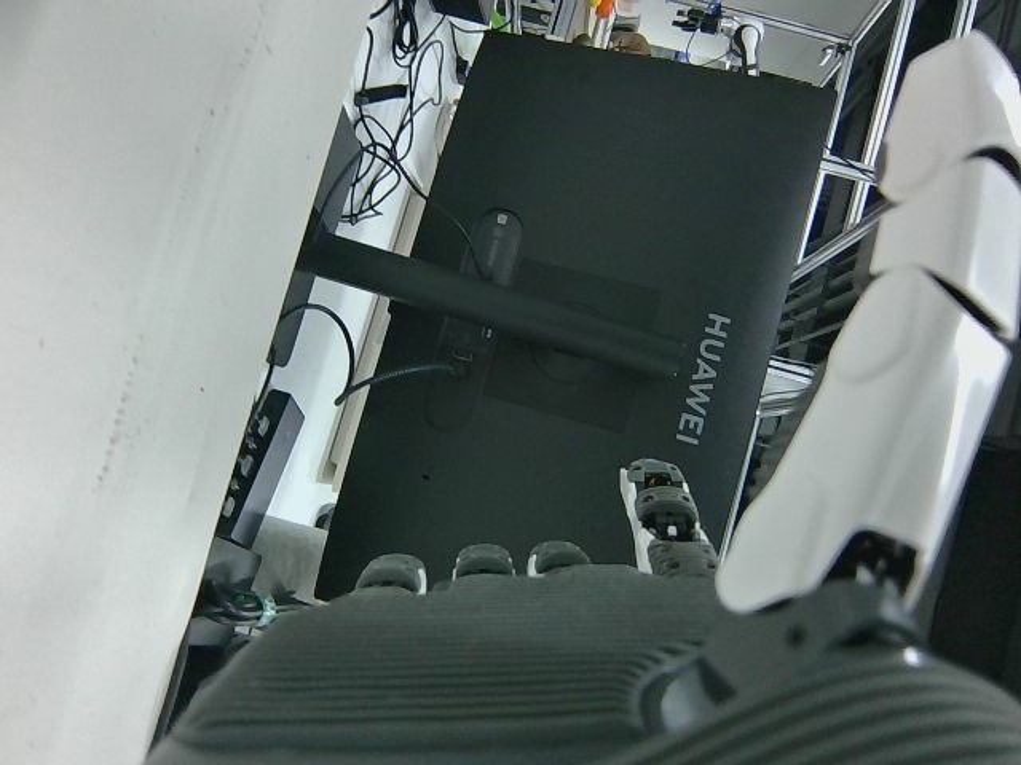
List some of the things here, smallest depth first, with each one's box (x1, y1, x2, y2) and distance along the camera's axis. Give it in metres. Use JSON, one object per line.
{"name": "black cable", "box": [204, 580, 263, 622], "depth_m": 0.563}
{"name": "black computer monitor", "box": [317, 33, 833, 598], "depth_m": 0.618}
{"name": "black power strip", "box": [215, 390, 305, 548], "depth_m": 0.671}
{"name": "black cable", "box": [391, 0, 420, 69], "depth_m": 0.779}

